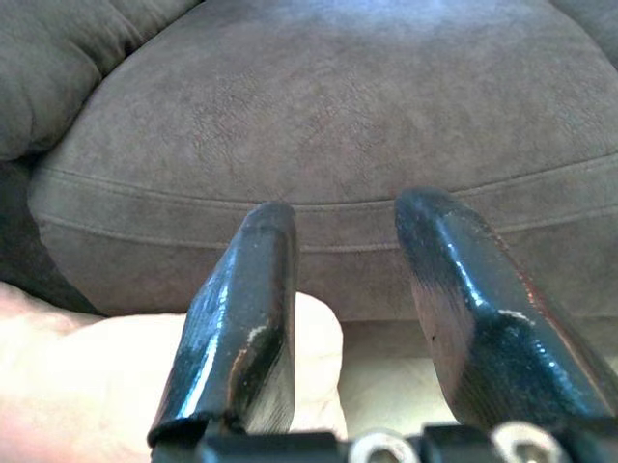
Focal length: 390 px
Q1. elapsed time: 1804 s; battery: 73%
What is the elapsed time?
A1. The elapsed time is 1804 s.

Q2. Distance of the sofa seat cushion at (368, 124) from the lens? I need it in mm. Just the number.
A2. 297

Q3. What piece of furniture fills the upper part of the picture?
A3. A sofa

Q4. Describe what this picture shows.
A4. Two shiny black gripper fingers point toward a dark grey-brown sofa, with part of a person's bare skin at the lower left and a pale floor below.

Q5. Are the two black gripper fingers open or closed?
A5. Open

